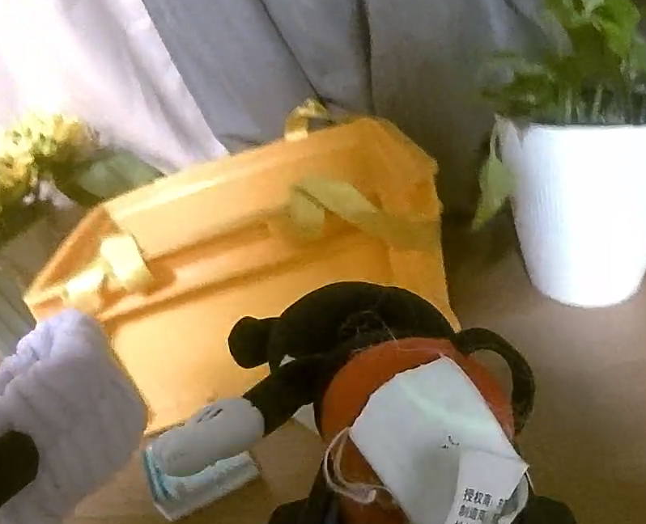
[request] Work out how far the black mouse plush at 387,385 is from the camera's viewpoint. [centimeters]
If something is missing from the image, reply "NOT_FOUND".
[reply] about 8.9 cm
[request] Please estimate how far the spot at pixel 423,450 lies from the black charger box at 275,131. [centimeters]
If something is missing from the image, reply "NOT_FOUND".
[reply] NOT_FOUND
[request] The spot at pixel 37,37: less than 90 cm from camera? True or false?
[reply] true
